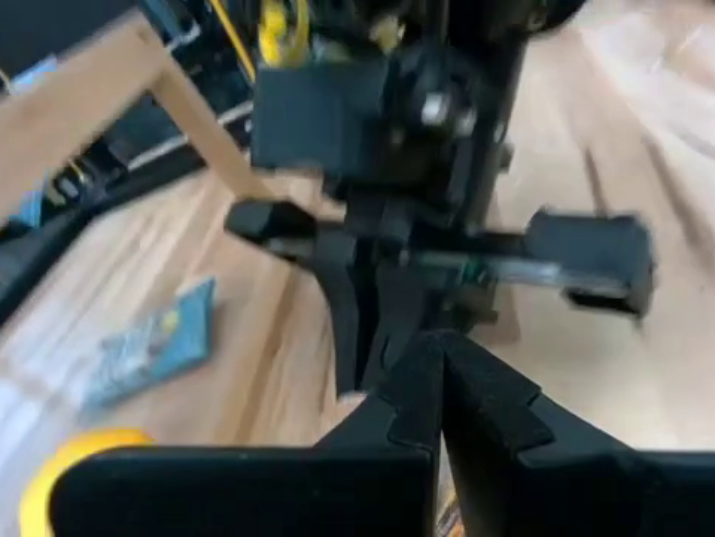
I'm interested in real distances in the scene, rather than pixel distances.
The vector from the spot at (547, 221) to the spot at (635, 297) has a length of 4 cm.
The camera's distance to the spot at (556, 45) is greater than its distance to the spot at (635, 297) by 25 cm.
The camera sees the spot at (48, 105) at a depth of 19 cm.
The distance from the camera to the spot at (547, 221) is 14 cm.
